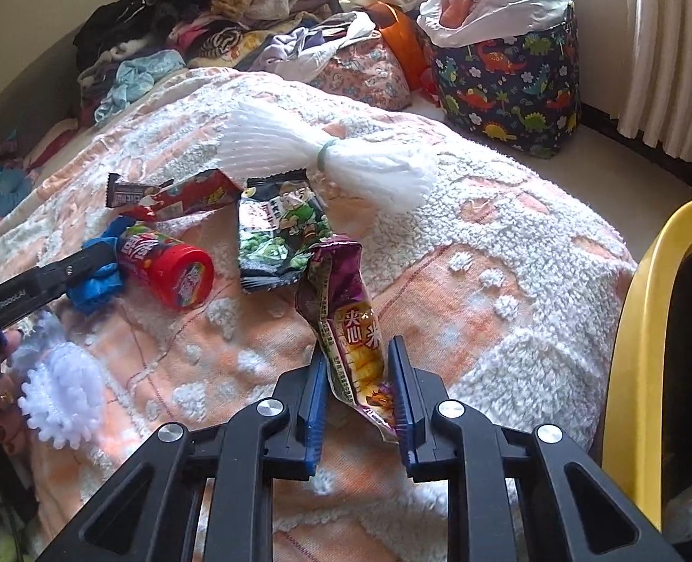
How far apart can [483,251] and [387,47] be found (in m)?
1.329

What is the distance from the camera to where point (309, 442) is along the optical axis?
73 millimetres

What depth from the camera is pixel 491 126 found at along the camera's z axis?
88.5 centimetres

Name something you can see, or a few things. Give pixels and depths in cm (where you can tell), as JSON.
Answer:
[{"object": "yellow-rimmed bin", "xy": [640, 342]}, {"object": "white foam net", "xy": [325, 160]}, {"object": "purple snack packet", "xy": [346, 321], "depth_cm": 11.0}, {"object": "green-and-black snack bag", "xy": [277, 235], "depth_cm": 16.0}]

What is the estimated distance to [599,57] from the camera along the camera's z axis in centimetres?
63.9

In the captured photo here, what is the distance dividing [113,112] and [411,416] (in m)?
1.258

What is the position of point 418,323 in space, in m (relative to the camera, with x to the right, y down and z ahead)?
(0.029, 0.017, 0.128)

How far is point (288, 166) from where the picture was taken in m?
0.184

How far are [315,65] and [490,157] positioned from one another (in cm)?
106.0

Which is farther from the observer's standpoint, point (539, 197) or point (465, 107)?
point (465, 107)

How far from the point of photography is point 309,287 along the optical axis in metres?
0.114

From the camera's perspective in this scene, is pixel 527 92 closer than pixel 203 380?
No

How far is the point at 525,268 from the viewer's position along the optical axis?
0.134 m

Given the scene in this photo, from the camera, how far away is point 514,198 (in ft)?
0.518

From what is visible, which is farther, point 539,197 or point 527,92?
point 527,92

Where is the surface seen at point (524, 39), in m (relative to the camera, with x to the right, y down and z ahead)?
(0.456, -0.621, 0.577)

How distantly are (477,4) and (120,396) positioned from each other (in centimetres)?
104.1

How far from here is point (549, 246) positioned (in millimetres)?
140
